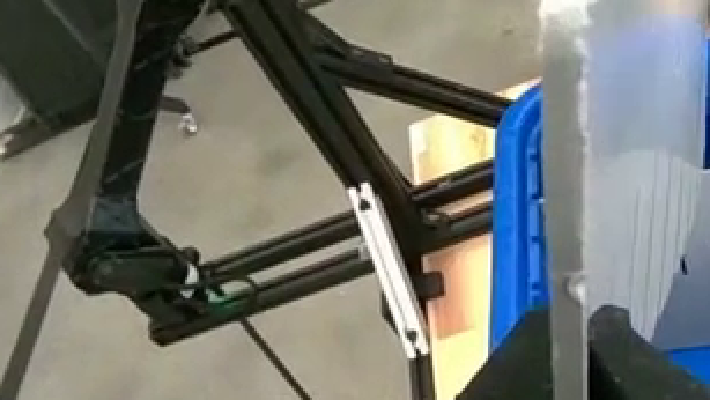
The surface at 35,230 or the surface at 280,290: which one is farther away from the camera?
The surface at 35,230.
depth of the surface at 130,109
2.0 ft.
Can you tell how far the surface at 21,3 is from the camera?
8.1 ft.
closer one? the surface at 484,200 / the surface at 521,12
The surface at 484,200.
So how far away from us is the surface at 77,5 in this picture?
8.1 ft.
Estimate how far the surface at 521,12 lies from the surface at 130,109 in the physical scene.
5.7 ft.
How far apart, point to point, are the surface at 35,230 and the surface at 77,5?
2.3 ft.
